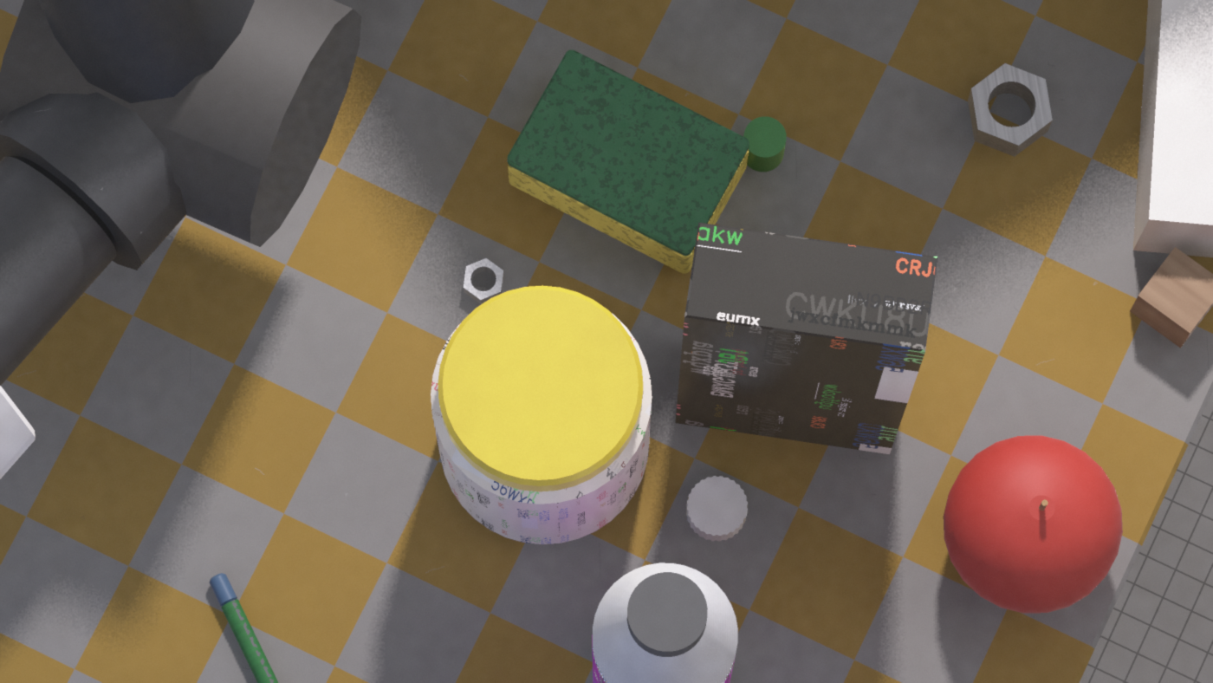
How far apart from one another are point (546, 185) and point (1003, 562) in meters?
0.252

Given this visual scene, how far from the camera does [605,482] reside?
4.936 ft

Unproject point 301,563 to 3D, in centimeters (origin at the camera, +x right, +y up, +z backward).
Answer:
(-12.8, -9.3, -158.9)

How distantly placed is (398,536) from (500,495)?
0.333 feet

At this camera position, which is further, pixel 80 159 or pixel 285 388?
pixel 285 388

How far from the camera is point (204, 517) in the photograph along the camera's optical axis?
1594mm

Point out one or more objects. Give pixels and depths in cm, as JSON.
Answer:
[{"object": "nut", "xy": [483, 268], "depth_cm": 161.4}, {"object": "sponge", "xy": [626, 160], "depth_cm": 159.4}]

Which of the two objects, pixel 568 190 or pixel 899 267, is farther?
pixel 568 190

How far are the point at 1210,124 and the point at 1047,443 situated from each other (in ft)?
0.511

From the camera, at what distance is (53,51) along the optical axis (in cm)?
147.1

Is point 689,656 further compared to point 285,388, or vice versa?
point 285,388

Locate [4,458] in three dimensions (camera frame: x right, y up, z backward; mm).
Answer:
(-231, -45, -1458)

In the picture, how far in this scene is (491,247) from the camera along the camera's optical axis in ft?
5.322

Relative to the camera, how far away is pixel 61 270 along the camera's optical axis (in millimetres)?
1470

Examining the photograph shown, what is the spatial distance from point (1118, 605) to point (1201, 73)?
673mm

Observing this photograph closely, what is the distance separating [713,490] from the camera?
1.584 meters

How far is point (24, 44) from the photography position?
1473 millimetres

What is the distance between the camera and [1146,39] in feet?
5.386
